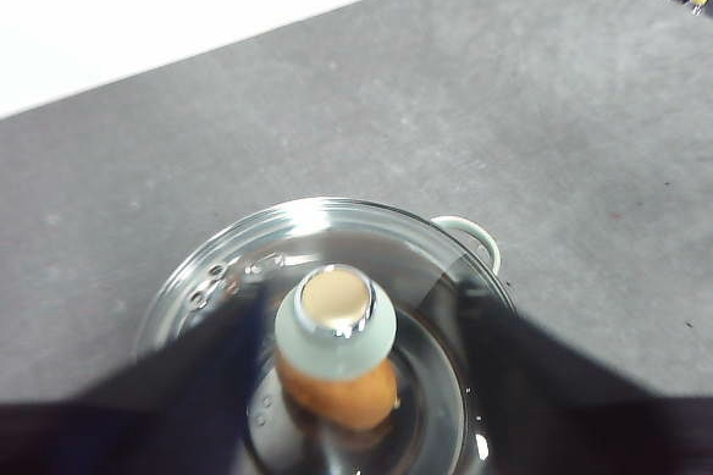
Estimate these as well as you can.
Tool frame: the orange-brown oval potato at pixel (358,404)'s up/down offset from the tool axis, in cm?
Answer: The orange-brown oval potato at pixel (358,404) is 20.0 cm down.
What is the lateral distance, with direction, from the gripper tips to the lid at pixel (285,246), in cm?
Answer: 5.6 cm left, more or less.
Along the approach direction, how far must the gripper still advance to reach the lid at pixel (285,246), in cm?
Answer: About 25.0 cm.
